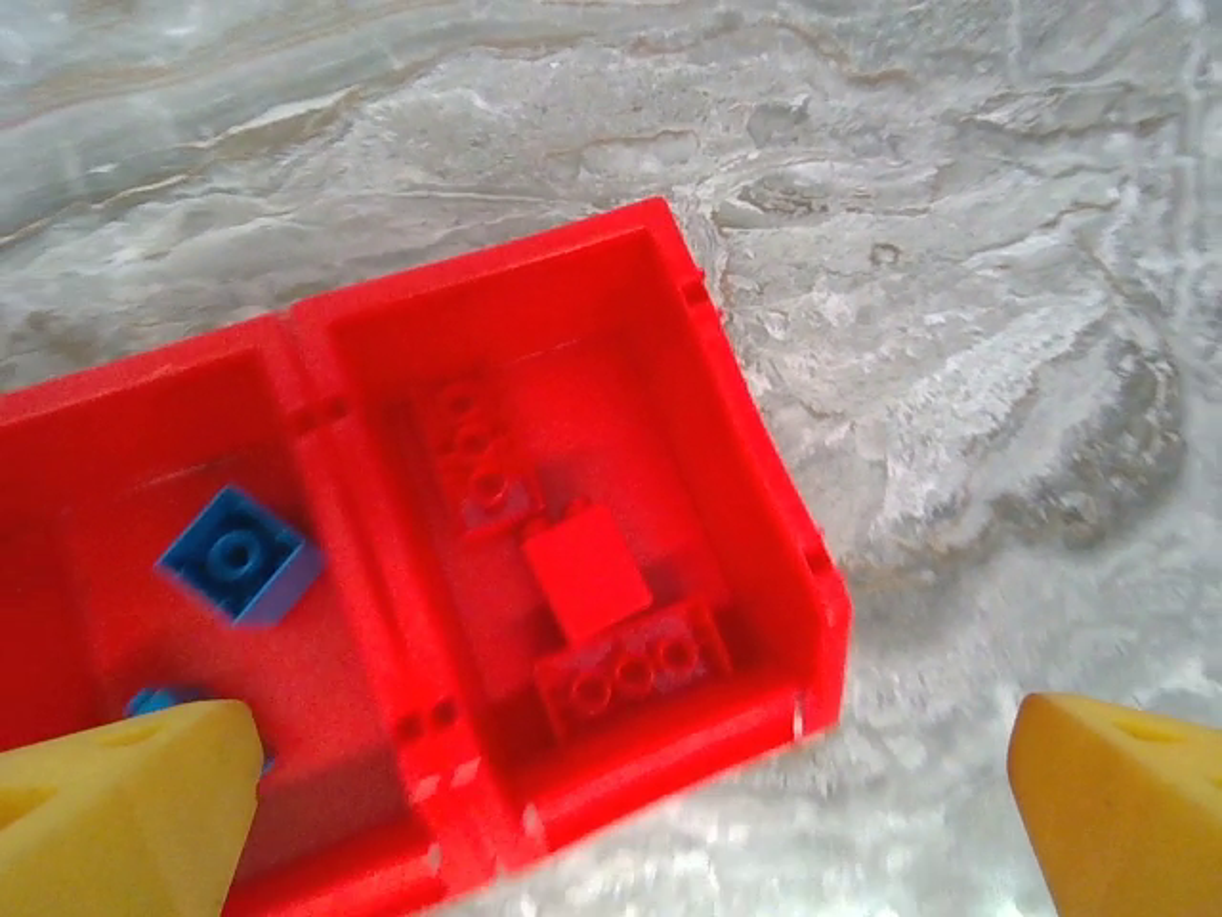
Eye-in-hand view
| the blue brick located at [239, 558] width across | 4.2 centimeters |
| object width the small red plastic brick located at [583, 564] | 3.1 centimeters |
